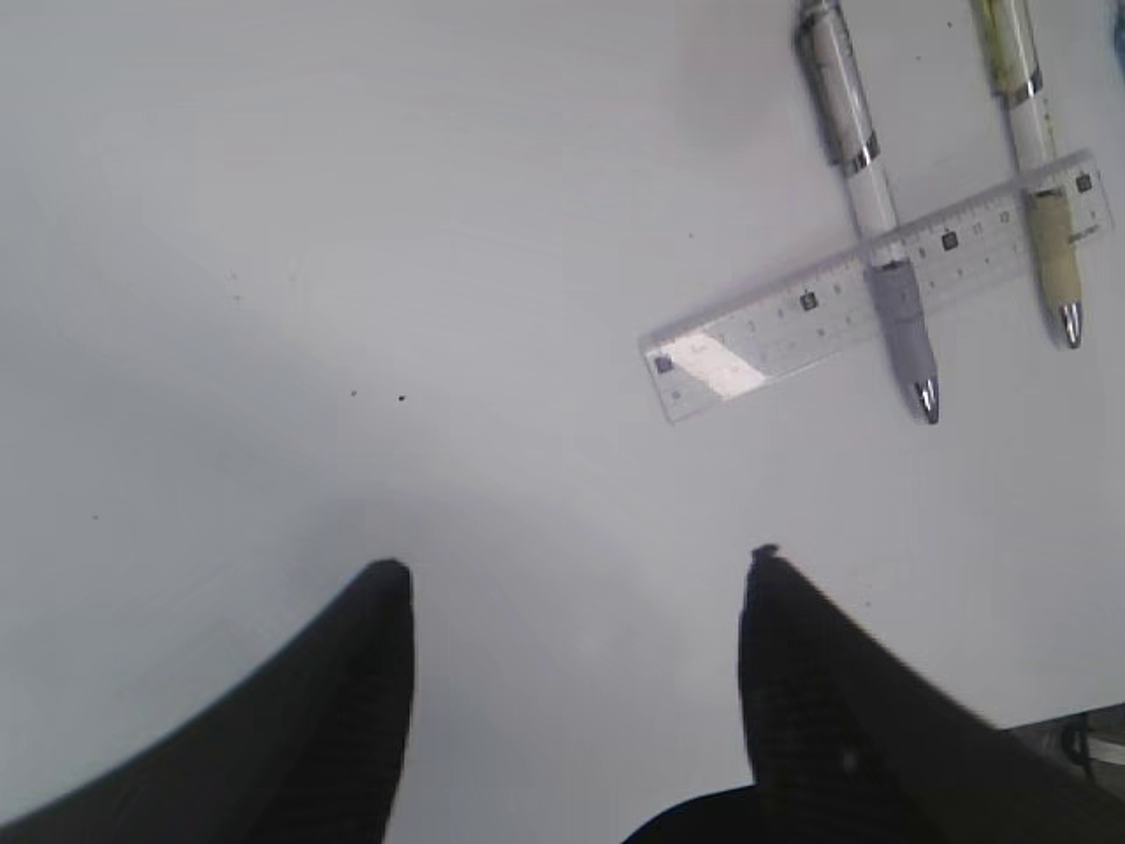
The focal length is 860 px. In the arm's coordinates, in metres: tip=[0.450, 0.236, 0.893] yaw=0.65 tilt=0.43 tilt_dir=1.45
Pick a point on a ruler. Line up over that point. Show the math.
Ruler: at (776, 324)
Spot straight below the gripper: (440, 484)
Offset right in the image ≈ 0.099 m
Offset up in the image ≈ 0.044 m
Image right, in the arm's axes = (cos(yaw), sin(yaw)) = (cos(0.65), sin(0.65)) = (0.796, 0.605)
Image up, in the arm's axes = (-sin(yaw), cos(yaw)) = (-0.605, 0.796)
Move = offset right × image right + offset up × image up = 0.099 × (0.796, 0.605) + 0.044 × (-0.605, 0.796) = (0.052, 0.095) m
New position = tip + move = (0.450, 0.236) + (0.052, 0.095) = (0.502, 0.331) m
Length of the move = √(0.052² + 0.095²) = 0.108 m
Lined up to begin with (within 0.02 m)? 0.108 ≥ 0.02, so no
